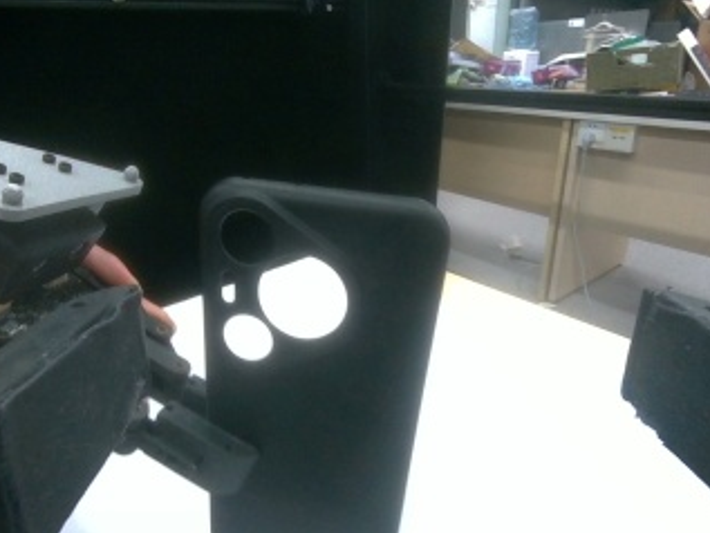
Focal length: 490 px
Please report the distance between the lens and point (650, 263). Report lengths in m. No need to be exact. Tell me briefly. Around 1.9 m.
distance camera point (200, 139)
Report lengths in m. No need to be exact. Tell me briefly. Roughly 1.3 m from the viewpoint.
Could you estimate how far point (603, 63) is from the camera (m)? No need to be exact. Tell me briefly. 1.5 m or so.
how about the case at pixel (334, 368), is it farther than 0.2 m from the camera
Return a boolean. False
0.95 m — is point (278, 39) closer than that to the camera? Return a boolean. False
